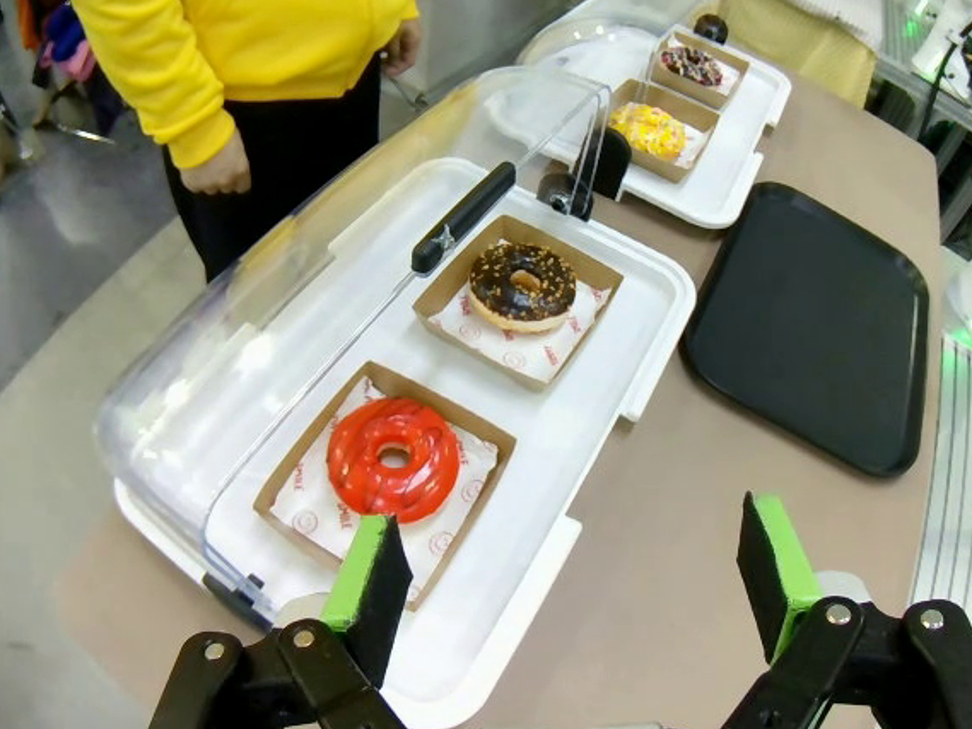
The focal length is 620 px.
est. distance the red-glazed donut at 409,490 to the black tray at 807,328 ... 16.9 in
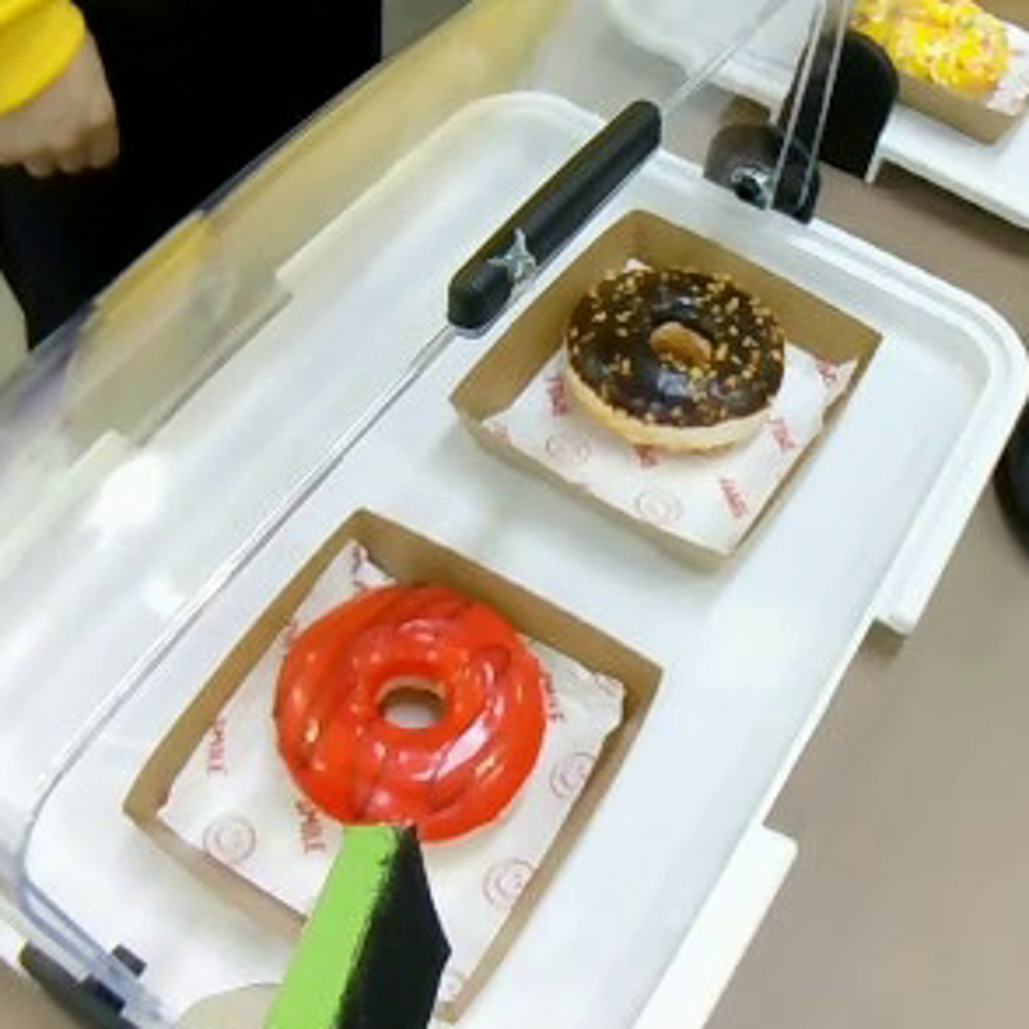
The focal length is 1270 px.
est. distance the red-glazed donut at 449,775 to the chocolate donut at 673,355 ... 8.1 in
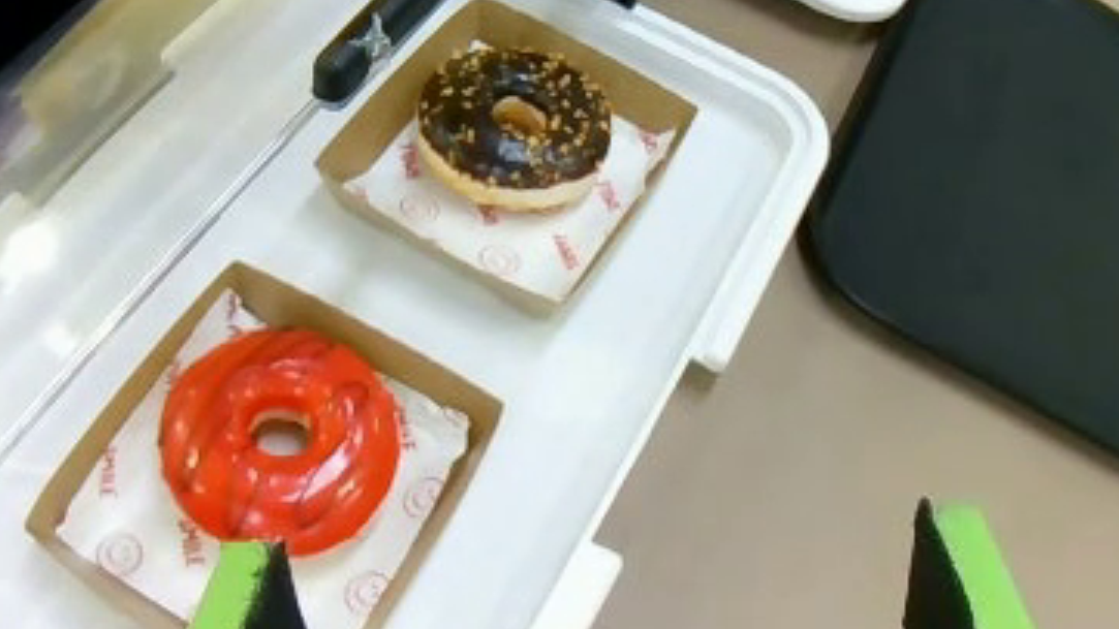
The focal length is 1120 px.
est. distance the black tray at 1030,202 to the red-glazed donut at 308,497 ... 16.9 in
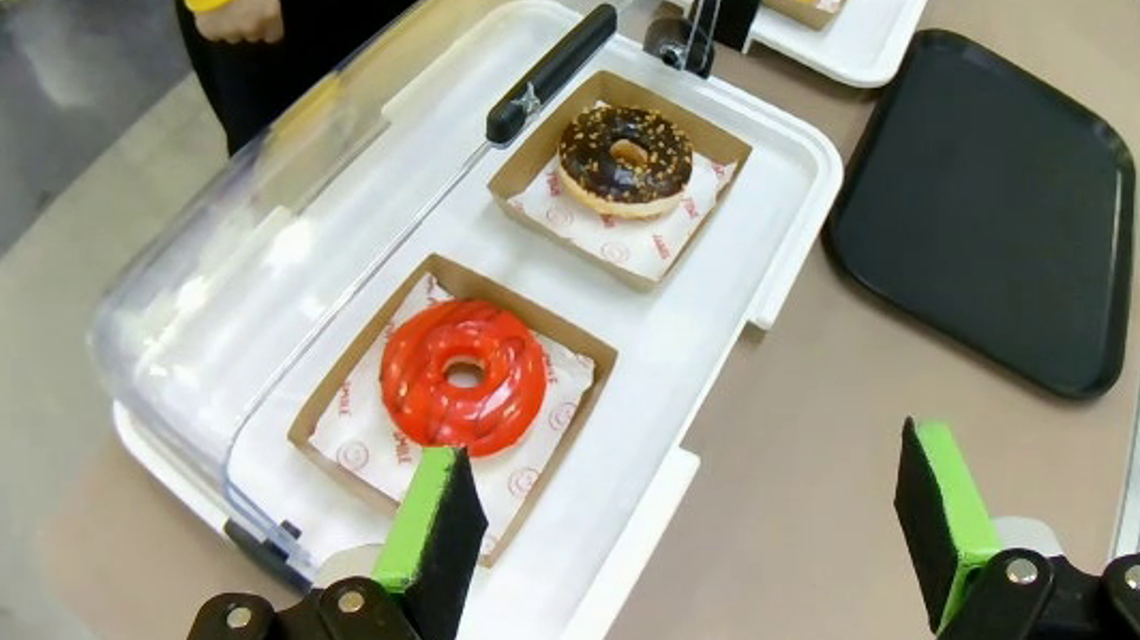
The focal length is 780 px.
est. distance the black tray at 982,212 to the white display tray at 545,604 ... 17.7 in
